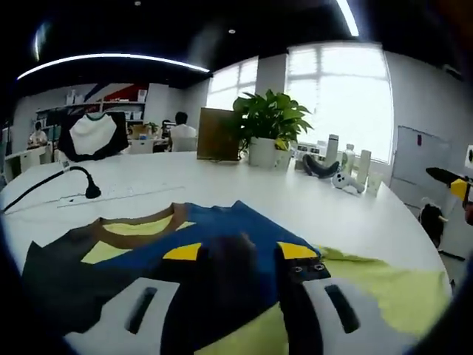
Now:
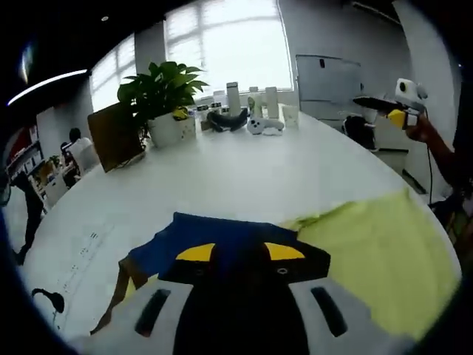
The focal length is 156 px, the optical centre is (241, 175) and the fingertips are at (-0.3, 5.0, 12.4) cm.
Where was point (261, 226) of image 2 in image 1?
[295, 237]
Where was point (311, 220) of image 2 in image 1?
[338, 254]
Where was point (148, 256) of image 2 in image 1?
[199, 213]
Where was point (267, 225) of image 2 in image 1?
[300, 237]
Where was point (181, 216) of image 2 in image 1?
[241, 205]
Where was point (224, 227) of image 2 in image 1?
[267, 223]
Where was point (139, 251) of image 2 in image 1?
[194, 206]
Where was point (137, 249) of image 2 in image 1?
[193, 205]
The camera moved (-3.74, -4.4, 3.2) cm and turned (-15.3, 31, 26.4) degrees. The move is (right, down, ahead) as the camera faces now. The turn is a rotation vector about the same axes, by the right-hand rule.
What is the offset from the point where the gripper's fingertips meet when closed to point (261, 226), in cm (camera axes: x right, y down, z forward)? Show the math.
Same point in image 1: (295, 237)
Lens distortion: small
Without the rotation = (295, 237) rotated by (15.3, -31, -26.4) degrees = (220, 182)
Shift in y = 182 - 226 = -44 px
Pixels from centre = 182 - 175 = 7 px
Depth = (focal length × move down - pixels from centre × move ahead) / shift = (156 × (-4.4) - 7 × 3.2) / (-44) = (-686.4 - 22.4) / (-44) = -708.8 / (-44) = 16.1 cm
Right of the camera ≈ 2.2 cm
Down from the camera ≈ 5.5 cm
Offset = (right, down, depth) - fingertips = (2.2, 5.5, 16.1) - (-0.3, 5.0, 12.4) = (2.5, 0.5, 3.7) cm
Between the fingers? no
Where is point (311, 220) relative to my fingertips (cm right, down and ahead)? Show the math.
Same point in image 1: (338, 254)
Lens distortion: too large to triangulate
Depth by eye ≈ 16.5 cm
Right of the camera ≈ 8.2 cm
Down from the camera ≈ 5.2 cm
Offset = (right, down, depth) - fingertips = (8.2, 5.2, 16.5) - (-0.3, 5.0, 12.4) = (8.5, 0.2, 4.1) cm
Between the fingers? no
